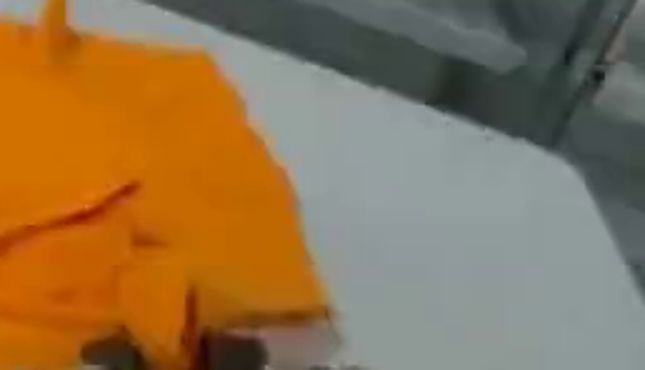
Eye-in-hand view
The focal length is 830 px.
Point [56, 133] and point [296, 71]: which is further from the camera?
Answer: Point [296, 71] is farther.
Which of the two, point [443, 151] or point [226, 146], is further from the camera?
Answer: The farther one is point [443, 151].
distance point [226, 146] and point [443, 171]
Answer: I'd say 0.175 metres.
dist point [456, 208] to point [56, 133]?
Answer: It comes to 0.247 metres.
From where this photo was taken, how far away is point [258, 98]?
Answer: The depth is 0.550 metres.
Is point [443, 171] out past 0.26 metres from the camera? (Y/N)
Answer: Y
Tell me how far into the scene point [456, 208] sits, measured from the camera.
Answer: Point [456, 208] sits about 0.521 metres away.
